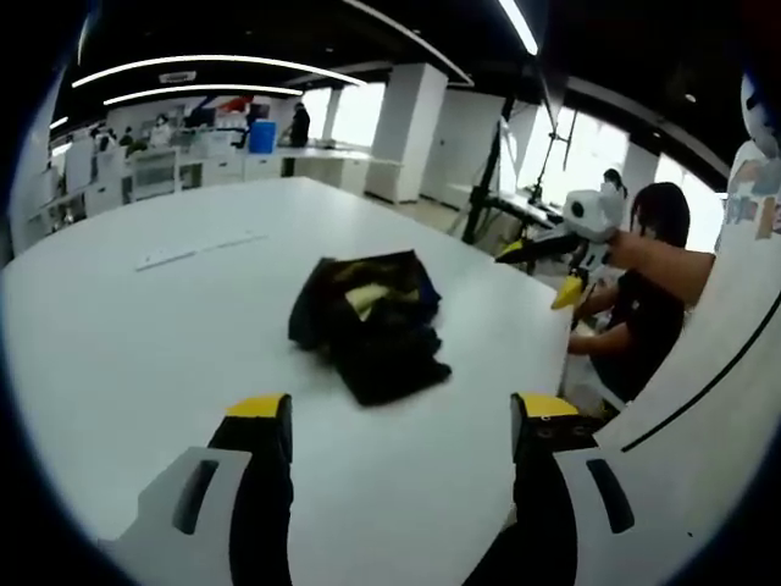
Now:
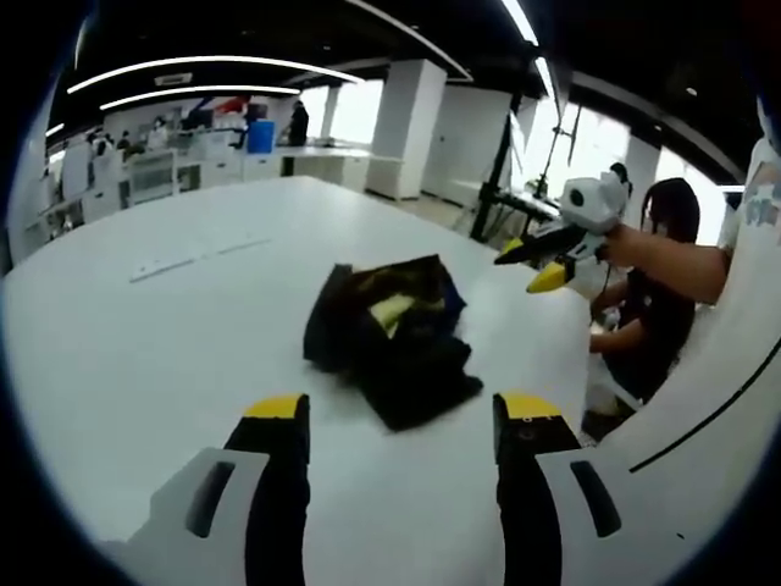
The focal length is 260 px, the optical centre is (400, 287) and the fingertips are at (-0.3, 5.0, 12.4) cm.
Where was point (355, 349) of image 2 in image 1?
[332, 330]
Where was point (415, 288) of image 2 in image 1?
[389, 279]
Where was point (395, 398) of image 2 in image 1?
[368, 378]
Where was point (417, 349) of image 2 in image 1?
[391, 336]
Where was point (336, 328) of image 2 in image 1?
[316, 312]
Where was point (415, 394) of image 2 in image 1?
[386, 375]
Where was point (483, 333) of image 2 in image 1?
[461, 328]
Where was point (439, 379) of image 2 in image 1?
[410, 364]
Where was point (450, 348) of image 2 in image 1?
[423, 337]
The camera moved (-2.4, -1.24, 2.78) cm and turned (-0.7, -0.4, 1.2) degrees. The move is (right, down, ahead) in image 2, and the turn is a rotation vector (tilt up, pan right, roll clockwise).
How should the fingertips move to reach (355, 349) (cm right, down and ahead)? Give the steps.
Match in image 1: (332, 330)
Lens distortion: small
With the camera's turn undone = (332, 330) rotated by (0.7, 0.4, -1.2) degrees = (335, 328)
Shift in y = 328 − 349 = -21 px
Pixels from centre = 328 − 287 = 41 px
Depth = (focal length × move down − pixels from centre × move ahead) ÷ shift = (260 × (-1.24) − 41 × 2.78) ÷ (-21) = (-322.4 − 113.98) ÷ (-21) = -436.38 ÷ (-21) = 20.8 cm
Right of the camera ≈ -3.7 cm
Down from the camera ≈ 5.1 cm
From the fingertips = (right, down, depth) − fingertips = (-3.7, 5.1, 20.8) − (-0.3, 5.0, 12.4) = (-3.4, 0.1, 8.4) cm
Would closing now pinch that exact spot? no
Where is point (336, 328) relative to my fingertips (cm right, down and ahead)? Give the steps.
Match in image 1: (316, 312)
Lens distortion: small
With the camera's turn undone = (316, 312) rotated by (0.7, 0.4, -1.2) degrees = (319, 310)
Shift in y = 310 − 328 = -18 px
Pixels from centre = 310 − 287 = 23 px
Depth = (focal length × move down − pixels from centre × move ahead) ÷ shift = (260 × (-1.24) − 23 × 2.78) ÷ (-18) = (-322.4 − 63.94) ÷ (-18) = -386.34 ÷ (-18) = 21.5 cm
Right of the camera ≈ -5.4 cm
Down from the camera ≈ 3.5 cm
From the fingertips = (right, down, depth) − fingertips = (-5.4, 3.5, 21.5) − (-0.3, 5.0, 12.4) = (-5.1, -1.5, 9.1) cm
Would closing now pinch that exact spot? no
